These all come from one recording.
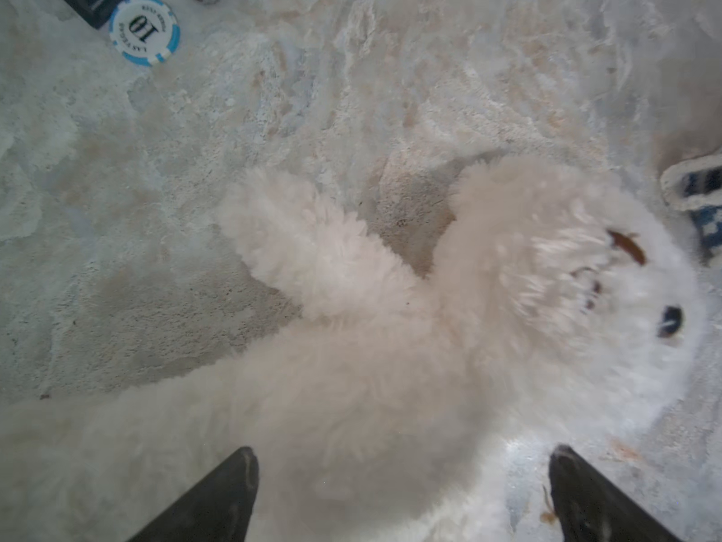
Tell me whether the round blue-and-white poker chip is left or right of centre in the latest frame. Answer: left
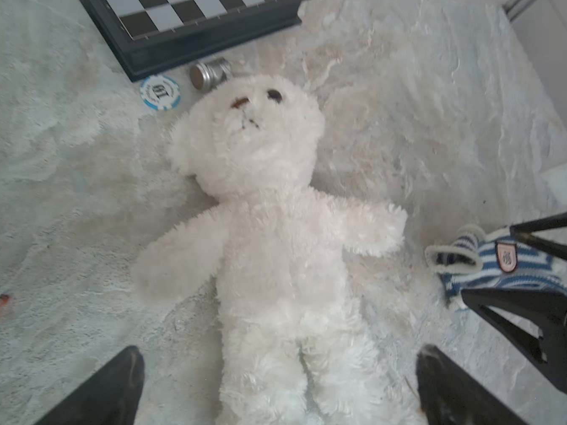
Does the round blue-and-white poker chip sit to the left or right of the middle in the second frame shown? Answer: left
